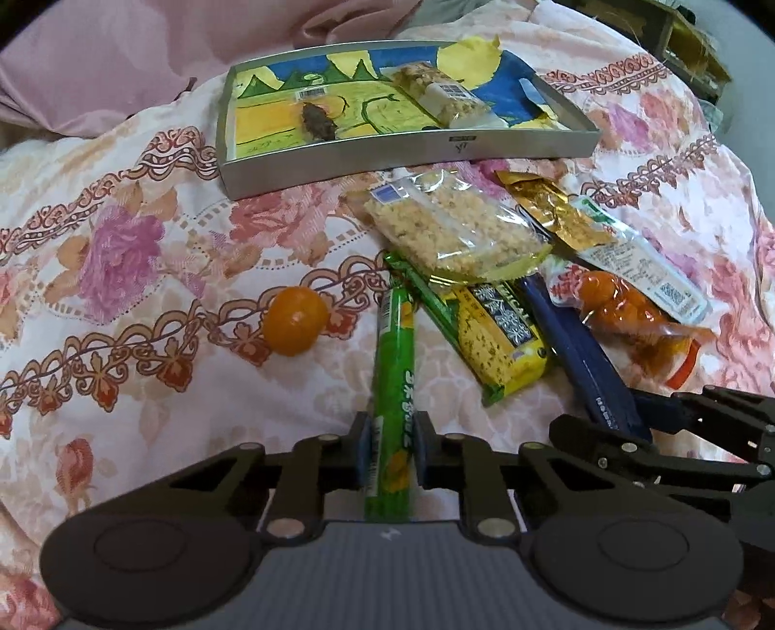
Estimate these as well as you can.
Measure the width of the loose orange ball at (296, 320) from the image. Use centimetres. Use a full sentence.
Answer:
In reality, the loose orange ball at (296, 320) is 2.8 centimetres wide.
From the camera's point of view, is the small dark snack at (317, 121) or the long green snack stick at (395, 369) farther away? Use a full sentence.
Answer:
For the long green snack stick at (395, 369) versus the small dark snack at (317, 121), the deeper object is the small dark snack.
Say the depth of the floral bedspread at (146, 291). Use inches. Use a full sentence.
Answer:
The floral bedspread at (146, 291) lies at roughly 7.0 inches from the camera.
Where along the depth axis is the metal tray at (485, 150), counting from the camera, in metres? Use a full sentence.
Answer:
The z-distance from the camera to the metal tray at (485, 150) is 0.270 metres.
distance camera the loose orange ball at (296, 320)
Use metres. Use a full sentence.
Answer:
In camera coordinates, the loose orange ball at (296, 320) has a depth of 0.166 metres.
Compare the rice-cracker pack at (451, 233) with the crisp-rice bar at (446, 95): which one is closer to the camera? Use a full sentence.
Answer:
Of the rice-cracker pack at (451, 233) and the crisp-rice bar at (446, 95), nearest the camera position is the rice-cracker pack.
